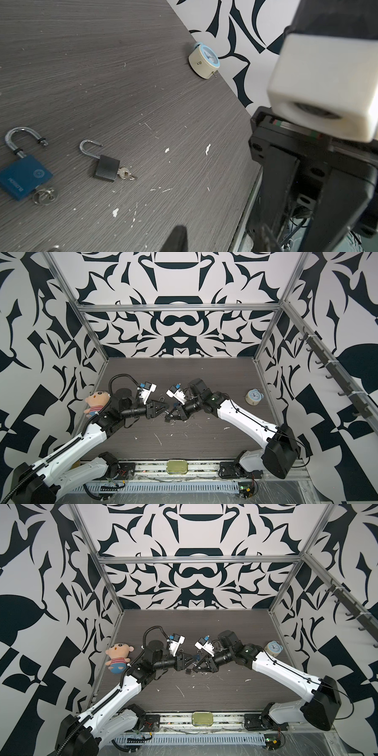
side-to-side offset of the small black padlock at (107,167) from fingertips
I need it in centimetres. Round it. 16 cm to the left
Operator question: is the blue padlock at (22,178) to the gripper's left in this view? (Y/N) Y
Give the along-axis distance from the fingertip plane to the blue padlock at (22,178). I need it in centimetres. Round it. 12 cm
